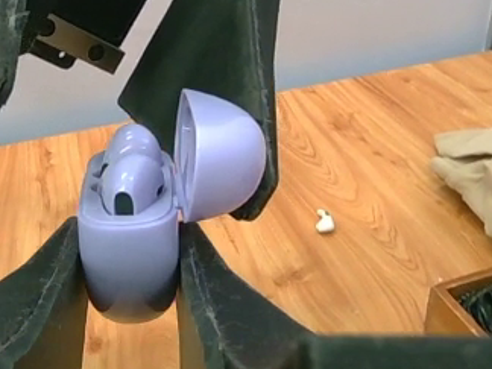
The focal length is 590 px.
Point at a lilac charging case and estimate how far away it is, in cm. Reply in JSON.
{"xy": [138, 192], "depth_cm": 11.4}
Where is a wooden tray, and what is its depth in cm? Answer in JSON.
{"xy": [448, 319], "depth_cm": 39.3}
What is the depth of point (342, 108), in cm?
72.0
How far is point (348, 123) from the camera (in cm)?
68.8
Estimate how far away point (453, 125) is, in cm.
66.1
